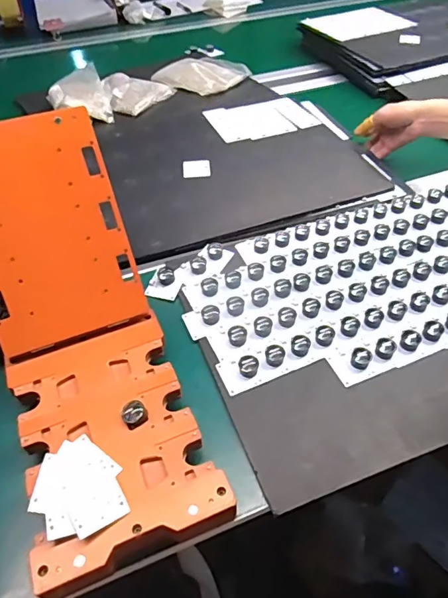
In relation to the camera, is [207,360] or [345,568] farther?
[345,568]

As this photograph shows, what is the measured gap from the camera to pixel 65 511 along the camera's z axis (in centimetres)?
37.9

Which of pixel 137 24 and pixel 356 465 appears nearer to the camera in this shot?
pixel 356 465

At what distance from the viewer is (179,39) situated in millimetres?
1422

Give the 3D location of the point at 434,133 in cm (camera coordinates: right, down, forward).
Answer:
(35.0, -27.5, 76.1)

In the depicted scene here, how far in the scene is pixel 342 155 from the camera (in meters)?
0.803

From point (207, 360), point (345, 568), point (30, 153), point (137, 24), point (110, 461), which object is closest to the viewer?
point (110, 461)

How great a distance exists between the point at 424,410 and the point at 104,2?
152.1cm

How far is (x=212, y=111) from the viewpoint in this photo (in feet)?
2.993

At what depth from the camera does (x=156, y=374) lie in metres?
0.483

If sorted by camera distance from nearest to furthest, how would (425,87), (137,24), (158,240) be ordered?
(158,240), (425,87), (137,24)

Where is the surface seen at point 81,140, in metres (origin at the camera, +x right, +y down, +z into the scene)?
(-0.152, -0.168, 0.486)

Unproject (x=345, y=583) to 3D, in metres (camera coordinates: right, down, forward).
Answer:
(0.209, 0.489, 0.786)

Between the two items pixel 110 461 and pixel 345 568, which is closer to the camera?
pixel 110 461

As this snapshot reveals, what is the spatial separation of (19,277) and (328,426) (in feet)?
1.175

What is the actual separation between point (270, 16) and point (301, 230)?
3.360ft

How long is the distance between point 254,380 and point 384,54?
86.7 centimetres

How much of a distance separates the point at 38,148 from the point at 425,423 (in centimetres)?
48.7

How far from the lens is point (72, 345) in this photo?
50.6cm

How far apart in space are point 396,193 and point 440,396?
360 mm

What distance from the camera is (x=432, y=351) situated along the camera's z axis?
0.528 metres

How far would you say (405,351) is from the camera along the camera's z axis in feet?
1.732

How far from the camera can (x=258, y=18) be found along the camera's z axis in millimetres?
1377
